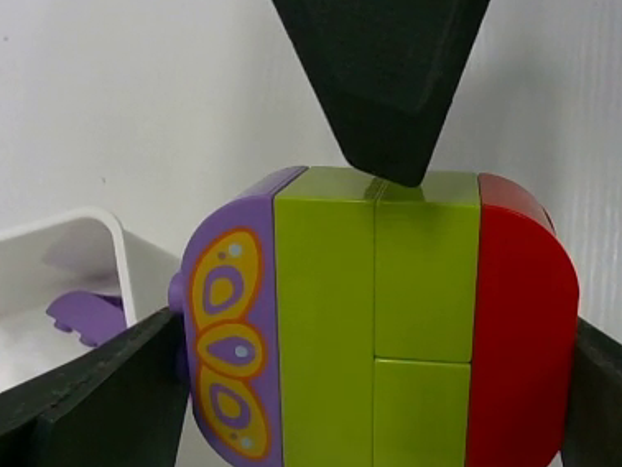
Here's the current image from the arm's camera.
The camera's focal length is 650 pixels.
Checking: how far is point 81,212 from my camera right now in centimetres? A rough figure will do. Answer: Roughly 26 cm.
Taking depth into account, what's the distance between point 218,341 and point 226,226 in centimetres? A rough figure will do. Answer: Roughly 2 cm.
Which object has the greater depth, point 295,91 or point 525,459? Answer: Point 295,91.
